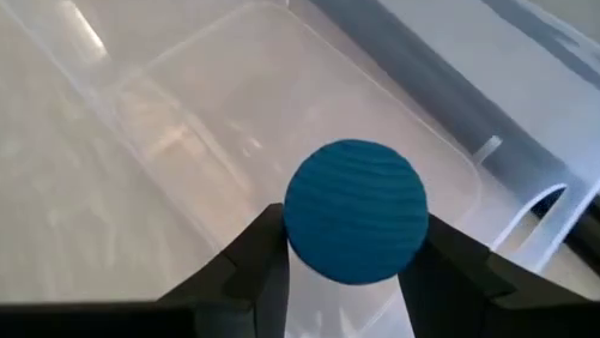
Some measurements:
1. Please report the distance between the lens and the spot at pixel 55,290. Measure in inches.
6.5
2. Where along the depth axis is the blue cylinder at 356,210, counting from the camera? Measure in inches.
3.1
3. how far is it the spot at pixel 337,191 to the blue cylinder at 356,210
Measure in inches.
0.2
